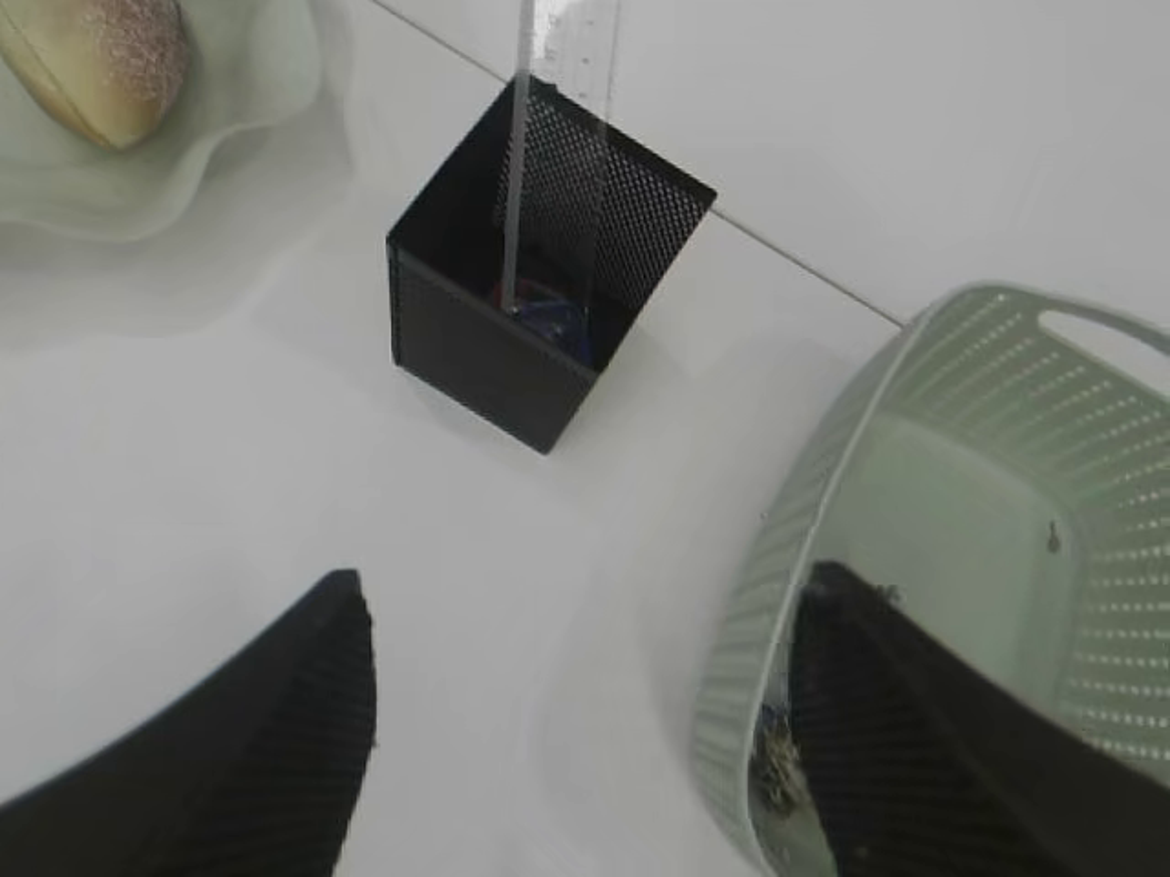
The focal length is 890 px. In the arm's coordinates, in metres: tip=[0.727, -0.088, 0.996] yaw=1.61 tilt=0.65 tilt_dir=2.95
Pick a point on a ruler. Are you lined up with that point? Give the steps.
Ruler: at (567, 35)
Spot straight below the gripper: (468, 587)
Offset right in the picture ≈ 0.019 m
Offset up in the picture ≈ 0.157 m
Picture right, in the arm's axes = (cos(yaw), sin(yaw)) = (cos(1.61), sin(1.61)) = (-0.039, 0.999)
Picture up, in the arm's axes = (-sin(yaw), cos(yaw)) = (-0.999, -0.039)
Move = offset right × picture right + offset up × picture up = 0.019 × (-0.039, 0.999) + 0.157 × (-0.999, -0.039) = (-0.158, 0.013) m
Target = tip + move = (0.727, -0.088) + (-0.158, 0.013) = (0.569, -0.075) m
Length of the move = √((-0.158)² + 0.013²) = 0.159 m
Lined up (within 0.02 m)? 0.159 ≥ 0.02, so no
